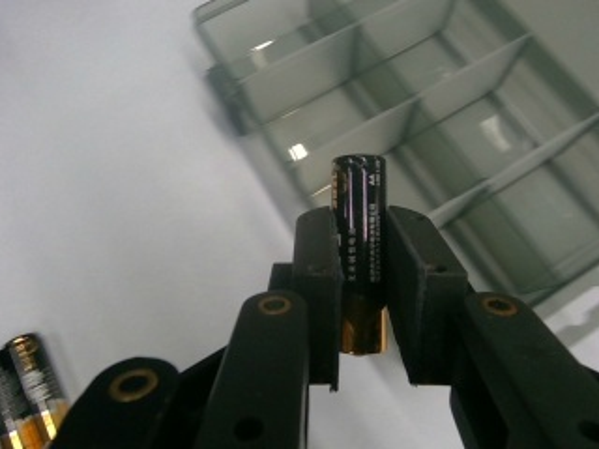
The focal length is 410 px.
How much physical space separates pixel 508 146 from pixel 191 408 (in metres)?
0.204

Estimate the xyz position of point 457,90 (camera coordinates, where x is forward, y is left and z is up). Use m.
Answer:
(0.192, -0.077, 0.065)

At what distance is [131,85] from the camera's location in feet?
0.778

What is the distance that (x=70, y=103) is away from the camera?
0.775 feet

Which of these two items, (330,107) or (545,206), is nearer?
(545,206)

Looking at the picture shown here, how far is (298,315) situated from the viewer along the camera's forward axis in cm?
6.4

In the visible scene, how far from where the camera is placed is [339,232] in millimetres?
93

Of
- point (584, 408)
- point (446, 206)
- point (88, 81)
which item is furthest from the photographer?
point (88, 81)

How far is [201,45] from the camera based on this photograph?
24.1 centimetres

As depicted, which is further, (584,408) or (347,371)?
(347,371)

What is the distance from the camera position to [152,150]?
224 mm

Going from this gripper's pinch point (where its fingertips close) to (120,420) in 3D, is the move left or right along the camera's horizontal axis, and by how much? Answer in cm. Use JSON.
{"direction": "left", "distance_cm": 3.7}

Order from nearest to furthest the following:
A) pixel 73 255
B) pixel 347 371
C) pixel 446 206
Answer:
pixel 446 206 → pixel 347 371 → pixel 73 255

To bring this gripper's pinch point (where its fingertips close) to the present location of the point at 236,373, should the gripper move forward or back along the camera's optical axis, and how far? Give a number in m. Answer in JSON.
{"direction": "back", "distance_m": 0.058}

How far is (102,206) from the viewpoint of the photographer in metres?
0.217

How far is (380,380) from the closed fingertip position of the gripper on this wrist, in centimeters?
9.7

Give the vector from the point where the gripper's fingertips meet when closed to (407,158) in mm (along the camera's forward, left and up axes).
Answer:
(97, -41, 41)

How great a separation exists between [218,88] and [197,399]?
0.539 ft

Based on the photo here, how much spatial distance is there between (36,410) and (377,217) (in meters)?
0.174

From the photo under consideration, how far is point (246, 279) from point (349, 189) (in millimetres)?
119

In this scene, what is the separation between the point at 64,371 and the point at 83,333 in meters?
0.018

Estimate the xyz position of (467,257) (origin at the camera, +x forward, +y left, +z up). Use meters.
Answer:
(0.191, -0.081, -0.016)

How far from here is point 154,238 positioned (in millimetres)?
209

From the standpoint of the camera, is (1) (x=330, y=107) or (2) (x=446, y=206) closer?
(2) (x=446, y=206)

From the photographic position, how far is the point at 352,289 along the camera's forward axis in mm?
89

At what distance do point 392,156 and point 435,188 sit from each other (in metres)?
0.028

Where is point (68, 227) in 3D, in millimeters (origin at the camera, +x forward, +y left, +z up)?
(215, 118, -1)
